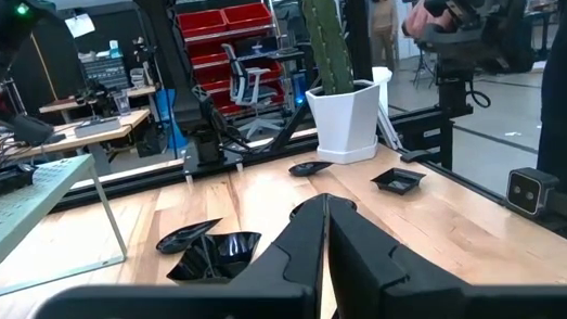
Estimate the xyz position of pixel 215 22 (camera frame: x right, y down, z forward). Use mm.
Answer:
(-727, -1463, 3751)

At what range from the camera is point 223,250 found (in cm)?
40.4

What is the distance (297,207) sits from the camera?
0.55 m

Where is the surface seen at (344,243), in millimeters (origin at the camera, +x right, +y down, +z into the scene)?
(14, 20, 83)

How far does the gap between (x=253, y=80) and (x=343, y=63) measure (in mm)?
2992

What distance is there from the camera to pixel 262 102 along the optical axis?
11.890 ft

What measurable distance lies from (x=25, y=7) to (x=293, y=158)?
509 mm

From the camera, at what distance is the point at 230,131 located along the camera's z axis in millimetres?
799

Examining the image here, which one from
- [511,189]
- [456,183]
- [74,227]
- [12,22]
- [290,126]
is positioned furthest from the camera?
[290,126]

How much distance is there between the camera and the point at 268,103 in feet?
11.95

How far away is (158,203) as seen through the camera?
65.9 cm

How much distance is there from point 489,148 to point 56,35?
4.04 m

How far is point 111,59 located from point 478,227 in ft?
12.65

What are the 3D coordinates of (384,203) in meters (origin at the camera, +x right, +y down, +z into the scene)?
(0.149, 0.065, 0.514)

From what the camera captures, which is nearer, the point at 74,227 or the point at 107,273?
the point at 107,273

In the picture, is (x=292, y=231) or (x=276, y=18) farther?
(x=276, y=18)

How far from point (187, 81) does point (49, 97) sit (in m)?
3.55

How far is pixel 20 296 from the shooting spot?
1.480 ft

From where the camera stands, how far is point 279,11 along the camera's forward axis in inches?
151.73

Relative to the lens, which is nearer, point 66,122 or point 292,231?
point 292,231

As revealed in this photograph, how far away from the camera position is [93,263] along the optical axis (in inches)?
19.49

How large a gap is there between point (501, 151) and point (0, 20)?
10.118 feet

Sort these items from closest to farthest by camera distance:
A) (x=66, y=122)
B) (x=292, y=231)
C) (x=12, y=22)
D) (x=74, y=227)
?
(x=292, y=231) → (x=12, y=22) → (x=74, y=227) → (x=66, y=122)
